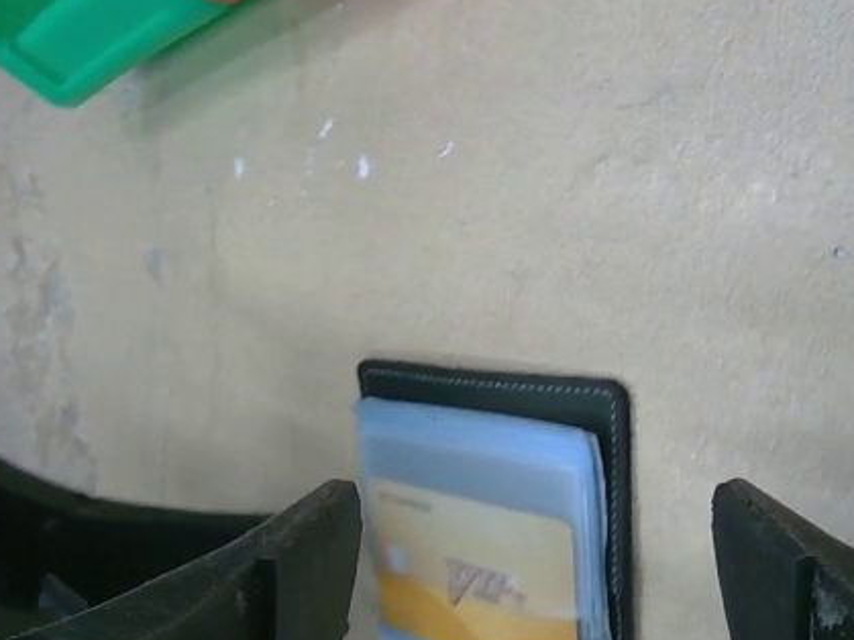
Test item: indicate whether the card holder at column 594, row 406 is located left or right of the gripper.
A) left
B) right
B
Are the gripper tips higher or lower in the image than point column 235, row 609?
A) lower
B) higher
B
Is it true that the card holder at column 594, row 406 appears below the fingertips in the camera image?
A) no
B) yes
A
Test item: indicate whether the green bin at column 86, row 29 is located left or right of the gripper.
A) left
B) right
A
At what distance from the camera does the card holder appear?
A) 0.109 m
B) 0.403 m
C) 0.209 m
C
